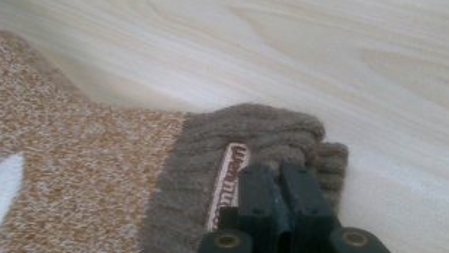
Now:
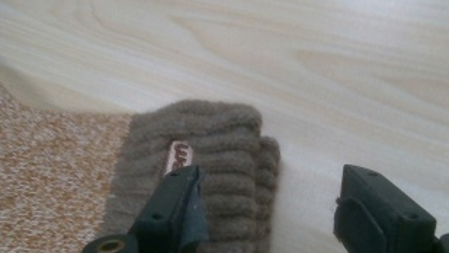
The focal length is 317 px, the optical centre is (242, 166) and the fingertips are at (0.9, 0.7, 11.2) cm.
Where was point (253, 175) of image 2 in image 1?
[316, 178]
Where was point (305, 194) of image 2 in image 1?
[368, 194]
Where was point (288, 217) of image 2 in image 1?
[352, 216]
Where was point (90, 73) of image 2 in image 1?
[149, 64]
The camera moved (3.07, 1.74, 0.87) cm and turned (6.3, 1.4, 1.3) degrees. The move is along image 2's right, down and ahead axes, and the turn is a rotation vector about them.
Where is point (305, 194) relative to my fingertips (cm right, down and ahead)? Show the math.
In image 1: (368, 194)
Lens distortion: small
Corrected for the turn = (368, 194) rotated by (-6.3, -1.4, -1.3) degrees = (362, 226)
Shift in x = 362 - 305 = 57 px
Pixels from centre = 362 - 242 = 120 px
Depth = (focal length * move right - pixels from centre * move ahead) / shift = (317 * 3.07 - 120 * 0.87) / 57 = (973.19 - 104.4) / 57 = 868.79 / 57 = 15.2 cm
Right of the camera = (x - centre x) * depth / focal length = (305 - 242) * 15.2 / 317 = 3.0 cm
Down from the camera = (y - centre y) * depth / focal length = (194 - 166) * 15.2 / 317 = 1.3 cm
Offset = (right, down, depth) - fingertips = (3.0, 1.3, 15.2) - (0.9, 0.7, 11.2) = (2.1, 0.6, 4.0) cm
Between the fingers? no
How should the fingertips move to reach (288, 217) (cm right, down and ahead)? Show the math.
In image 1: (352, 216)
Lens distortion: small
Corrected for the turn = (352, 216) rotated by (-6.3, -1.4, -1.3) degrees = (347, 249)
Shift in x = 347 - 288 = 59 px
Pixels from centre = 347 - 242 = 105 px
Depth = (focal length * move right - pixels from centre * move ahead) / shift = (317 * 3.07 - 105 * 0.87) / 59 = (973.19 - 91.35) / 59 = 881.84 / 59 = 14.9 cm
Right of the camera = (x - centre x) * depth / focal length = (288 - 242) * 14.9 / 317 = 2.2 cm
Down from the camera = (y - centre y) * depth / focal length = (217 - 166) * 14.9 / 317 = 2.4 cm
Offset = (right, down, depth) - fingertips = (2.2, 2.4, 14.9) - (0.9, 0.7, 11.2) = (1.3, 1.7, 3.7) cm
Between the fingers? no
